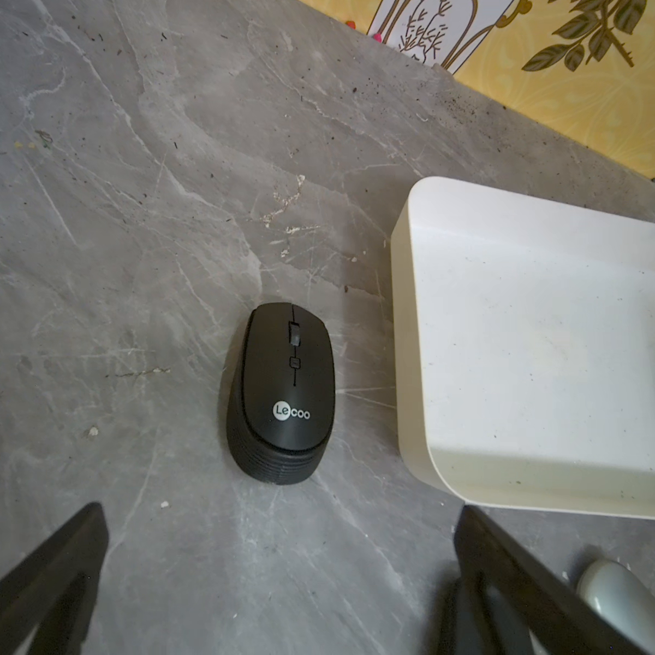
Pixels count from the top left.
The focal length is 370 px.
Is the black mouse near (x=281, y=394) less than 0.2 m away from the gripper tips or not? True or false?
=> true
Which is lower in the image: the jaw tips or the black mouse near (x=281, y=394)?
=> the jaw tips
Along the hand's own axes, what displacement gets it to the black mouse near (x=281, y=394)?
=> 0.004 m to the right, 0.033 m down, 0.094 m forward
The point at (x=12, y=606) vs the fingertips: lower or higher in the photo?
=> lower
